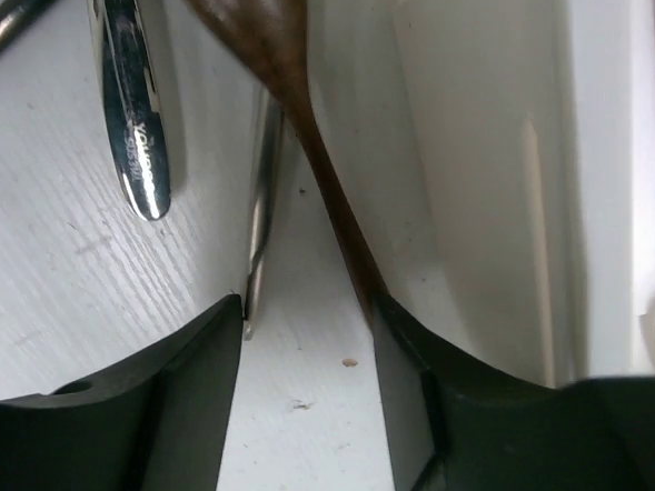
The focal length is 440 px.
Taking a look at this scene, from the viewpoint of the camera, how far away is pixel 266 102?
12.8 cm

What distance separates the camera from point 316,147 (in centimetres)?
13.3

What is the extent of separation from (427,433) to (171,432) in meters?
0.045

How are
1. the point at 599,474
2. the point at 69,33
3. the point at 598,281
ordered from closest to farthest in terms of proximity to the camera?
the point at 599,474 → the point at 69,33 → the point at 598,281

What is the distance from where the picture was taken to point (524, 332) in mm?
170

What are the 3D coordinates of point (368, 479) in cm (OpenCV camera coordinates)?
(1.8, 10.4, 19.4)

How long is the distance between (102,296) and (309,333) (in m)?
0.072

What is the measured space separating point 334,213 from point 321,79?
41mm

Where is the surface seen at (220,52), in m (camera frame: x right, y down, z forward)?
(-0.030, -0.054, 0.122)

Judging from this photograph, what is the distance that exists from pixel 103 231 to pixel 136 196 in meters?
0.019

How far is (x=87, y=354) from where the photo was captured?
0.153m

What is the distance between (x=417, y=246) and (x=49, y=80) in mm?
121

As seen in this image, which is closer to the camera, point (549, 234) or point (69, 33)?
point (69, 33)

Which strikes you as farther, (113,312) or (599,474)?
(113,312)

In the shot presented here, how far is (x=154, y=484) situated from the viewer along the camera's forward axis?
0.232ft

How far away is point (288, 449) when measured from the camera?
0.596 ft

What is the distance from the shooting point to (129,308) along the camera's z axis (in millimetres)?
149

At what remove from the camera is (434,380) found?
2.96 inches

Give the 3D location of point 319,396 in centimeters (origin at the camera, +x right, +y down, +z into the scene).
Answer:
(-0.3, 5.9, 17.3)

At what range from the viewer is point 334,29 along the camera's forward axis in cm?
12.4

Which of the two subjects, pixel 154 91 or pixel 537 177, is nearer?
pixel 154 91

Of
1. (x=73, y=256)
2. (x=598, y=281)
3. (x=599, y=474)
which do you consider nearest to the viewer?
(x=599, y=474)

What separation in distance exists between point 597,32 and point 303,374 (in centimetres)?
14.9
